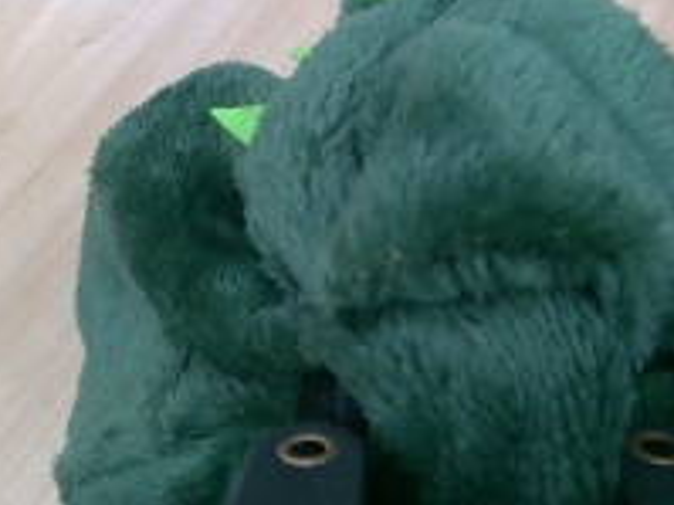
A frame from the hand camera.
Question: camera to the green plush @ (x=462, y=205) distance pls
No need to be exact.
Answer: 7 centimeters

Question: Which one is deeper in the image, the surface at (x=59, y=425) or the surface at (x=309, y=167)?
Answer: the surface at (x=59, y=425)

Question: does the camera sit more than 20 centimeters from the surface at (x=611, y=428)
Answer: no

Question: Give me the range from the camera to the surface at (x=418, y=194). No need to be exact.
Answer: 8 centimeters

Question: Which of the two, the surface at (x=658, y=245) or the surface at (x=22, y=452), is further from the camera?
Answer: the surface at (x=22, y=452)

Question: From the camera, how far is the surface at (x=320, y=228)? No need to be exact.
Answer: 8 centimeters

